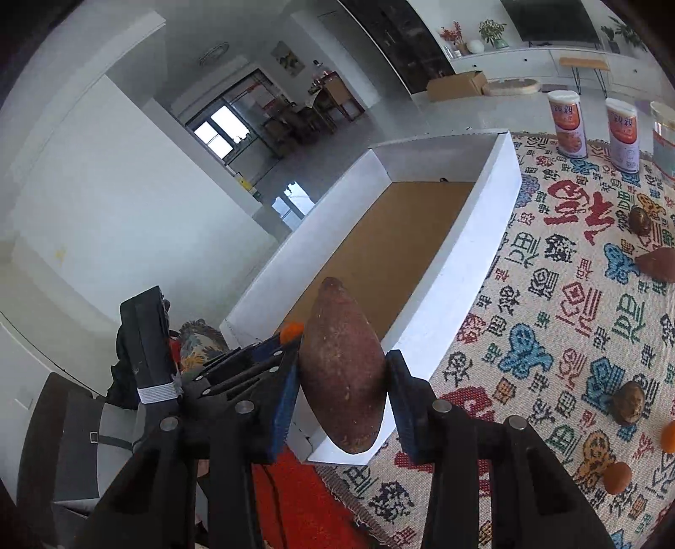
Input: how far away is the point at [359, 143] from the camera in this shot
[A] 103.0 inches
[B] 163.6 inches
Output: A
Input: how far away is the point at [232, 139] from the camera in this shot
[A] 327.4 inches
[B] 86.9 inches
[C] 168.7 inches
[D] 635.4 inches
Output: C
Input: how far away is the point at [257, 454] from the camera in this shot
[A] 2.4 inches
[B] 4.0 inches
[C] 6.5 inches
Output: A
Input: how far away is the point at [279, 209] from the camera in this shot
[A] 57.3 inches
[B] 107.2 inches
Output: B
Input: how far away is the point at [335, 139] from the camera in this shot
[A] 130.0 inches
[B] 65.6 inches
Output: A
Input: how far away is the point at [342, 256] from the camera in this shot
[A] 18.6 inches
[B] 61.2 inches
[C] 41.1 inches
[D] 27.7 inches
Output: A
